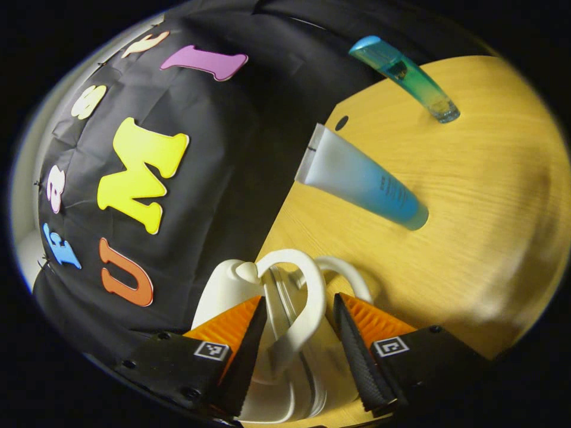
Operator: Camera-to-point x=266, y=178 range in metres? Round it. Digits only.
Robot: 0.50
Operator: how far away is point x=290, y=147 from the camera in this shot
(Unit: metres) Round it. Digits only.
Robot: 0.49
Operator: how far point x=303, y=77 from point x=191, y=106
(Unit: metres) Round it. Digits only.
Robot: 0.35
Operator: Let me know whether point x=229, y=336 is farther from the camera than 0.032 metres.
Robot: yes
Operator: farther from camera: point x=372, y=339 or point x=252, y=167?
Robot: point x=252, y=167
Operator: Give me the range from the camera to point x=303, y=77. (Unit: metres) Round it. Digits only.
Robot: 0.44
Operator: Estimate how far from the lens point x=191, y=106 is. (Unit: metres) Round it. Digits only.
Robot: 0.40
